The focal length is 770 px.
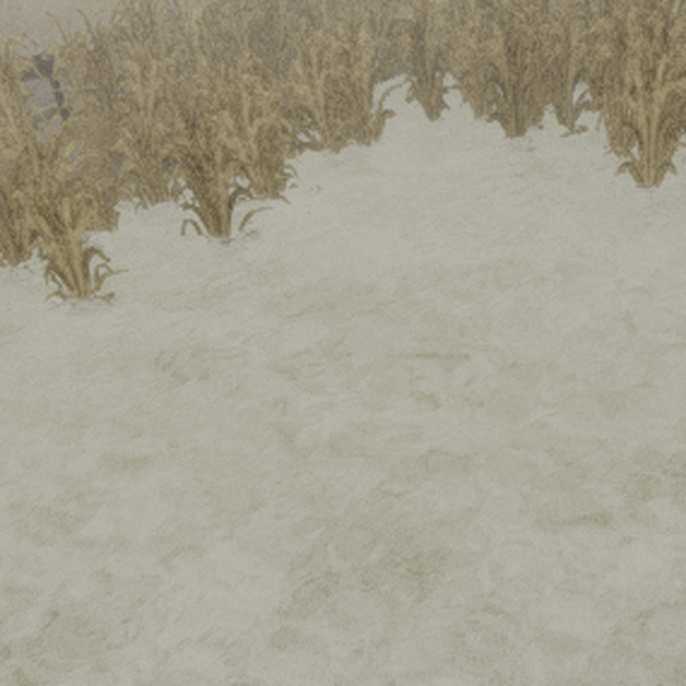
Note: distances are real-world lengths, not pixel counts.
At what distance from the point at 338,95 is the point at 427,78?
4.70ft

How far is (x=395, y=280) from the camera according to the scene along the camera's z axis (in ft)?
27.4

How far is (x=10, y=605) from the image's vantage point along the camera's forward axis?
4883mm

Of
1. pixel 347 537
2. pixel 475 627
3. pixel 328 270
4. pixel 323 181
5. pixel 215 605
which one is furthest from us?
pixel 323 181

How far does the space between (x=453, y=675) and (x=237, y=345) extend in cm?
441

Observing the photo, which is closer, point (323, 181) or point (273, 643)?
point (273, 643)

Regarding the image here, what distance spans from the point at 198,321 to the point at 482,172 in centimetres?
442

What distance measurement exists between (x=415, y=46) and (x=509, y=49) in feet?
5.22

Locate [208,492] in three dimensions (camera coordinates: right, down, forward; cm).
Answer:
(-99, 113, 566)

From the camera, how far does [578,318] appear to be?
6978mm

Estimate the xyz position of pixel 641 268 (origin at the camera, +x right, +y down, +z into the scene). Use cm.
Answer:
(288, -67, 749)

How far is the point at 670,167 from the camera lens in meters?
8.01

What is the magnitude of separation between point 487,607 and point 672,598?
3.51 ft

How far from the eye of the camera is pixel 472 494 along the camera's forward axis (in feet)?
17.2

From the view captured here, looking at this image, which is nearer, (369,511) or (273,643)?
(273,643)

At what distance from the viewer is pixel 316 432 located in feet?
20.2

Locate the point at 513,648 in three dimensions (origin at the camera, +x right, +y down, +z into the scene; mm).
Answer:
(956, 1704, 4029)

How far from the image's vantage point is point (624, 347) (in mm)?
6467

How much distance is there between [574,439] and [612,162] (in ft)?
16.4

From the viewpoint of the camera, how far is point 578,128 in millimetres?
10950

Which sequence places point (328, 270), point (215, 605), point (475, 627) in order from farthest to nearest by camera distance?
point (328, 270), point (215, 605), point (475, 627)

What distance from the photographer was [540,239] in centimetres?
844
